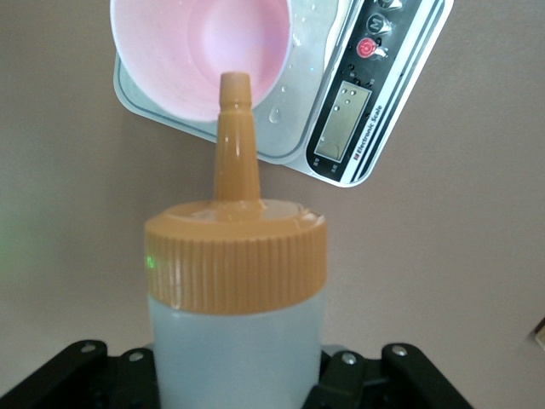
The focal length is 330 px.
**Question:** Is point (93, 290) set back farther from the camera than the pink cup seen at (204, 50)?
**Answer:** yes

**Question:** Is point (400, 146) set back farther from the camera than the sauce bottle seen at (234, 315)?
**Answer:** yes

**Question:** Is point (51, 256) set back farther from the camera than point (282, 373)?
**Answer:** yes

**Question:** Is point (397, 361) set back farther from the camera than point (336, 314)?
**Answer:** no

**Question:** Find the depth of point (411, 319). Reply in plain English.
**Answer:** About 31.5 centimeters from the camera.

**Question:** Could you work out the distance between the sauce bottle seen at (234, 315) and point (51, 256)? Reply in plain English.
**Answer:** About 37.9 centimeters apart.

